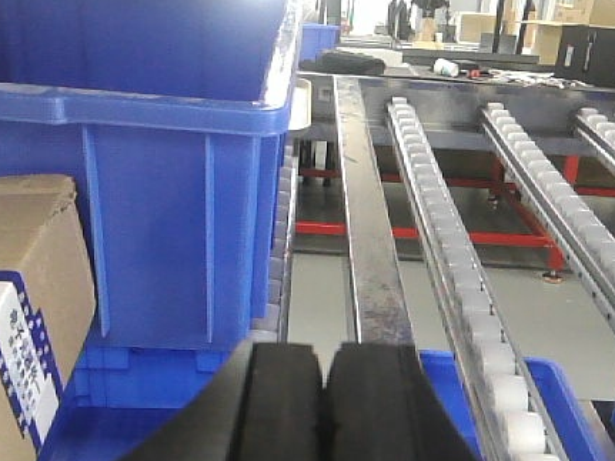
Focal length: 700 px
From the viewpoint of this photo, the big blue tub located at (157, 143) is 15 in away.
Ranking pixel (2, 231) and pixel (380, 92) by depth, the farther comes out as pixel (380, 92).
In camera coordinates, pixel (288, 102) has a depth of 16 in.
